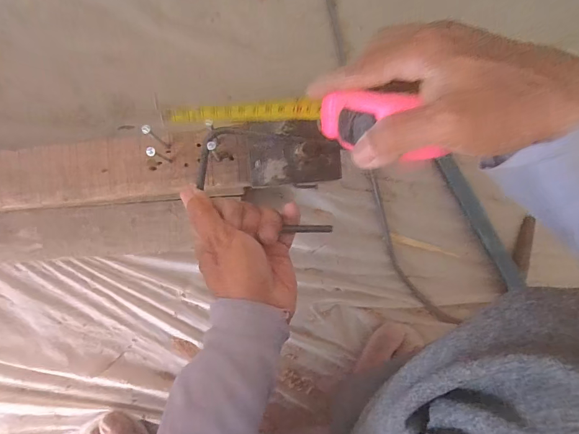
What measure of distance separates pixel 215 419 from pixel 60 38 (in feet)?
1.497

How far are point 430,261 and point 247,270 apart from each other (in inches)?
11.92

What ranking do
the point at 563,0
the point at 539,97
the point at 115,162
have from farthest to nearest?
1. the point at 563,0
2. the point at 115,162
3. the point at 539,97

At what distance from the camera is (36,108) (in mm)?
421

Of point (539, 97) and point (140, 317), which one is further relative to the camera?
point (140, 317)

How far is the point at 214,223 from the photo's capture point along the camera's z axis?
10.91 inches

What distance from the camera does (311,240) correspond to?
46.4cm

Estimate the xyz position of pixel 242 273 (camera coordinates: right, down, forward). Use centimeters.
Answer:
(-3.4, 4.1, 25.9)

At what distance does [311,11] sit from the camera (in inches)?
17.50

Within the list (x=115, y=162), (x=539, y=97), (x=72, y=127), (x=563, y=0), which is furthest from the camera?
(x=563, y=0)

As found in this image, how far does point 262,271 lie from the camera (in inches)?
10.44

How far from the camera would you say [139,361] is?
1.474ft

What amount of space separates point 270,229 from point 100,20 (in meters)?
0.348

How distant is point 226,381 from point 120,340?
275 mm

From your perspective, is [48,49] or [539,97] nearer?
[539,97]

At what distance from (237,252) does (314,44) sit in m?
0.310

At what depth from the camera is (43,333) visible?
439 mm

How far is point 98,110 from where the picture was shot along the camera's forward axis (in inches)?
16.92

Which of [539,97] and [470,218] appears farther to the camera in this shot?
[470,218]

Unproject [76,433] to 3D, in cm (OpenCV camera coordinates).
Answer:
(-26.5, 27.0, 44.3)

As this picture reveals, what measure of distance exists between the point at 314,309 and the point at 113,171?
28.6 cm

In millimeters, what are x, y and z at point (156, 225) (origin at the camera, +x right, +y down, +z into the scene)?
(-154, 11, 413)

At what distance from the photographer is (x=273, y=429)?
457 mm
